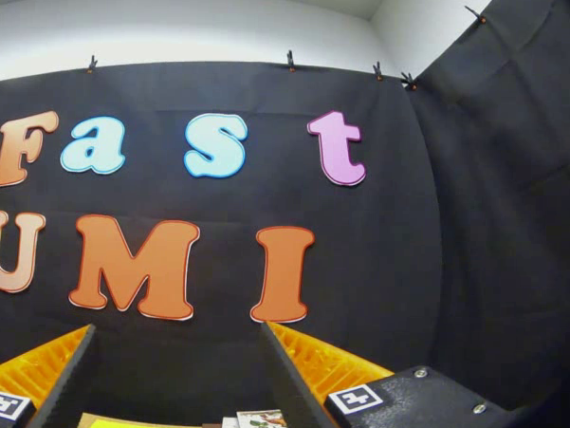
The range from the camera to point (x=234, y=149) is 917 mm.
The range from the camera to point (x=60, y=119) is 842 mm.
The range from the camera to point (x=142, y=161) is 853 mm.
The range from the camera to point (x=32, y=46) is 1071 mm.
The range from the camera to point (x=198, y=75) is 987 mm.
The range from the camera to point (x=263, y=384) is 737 mm.
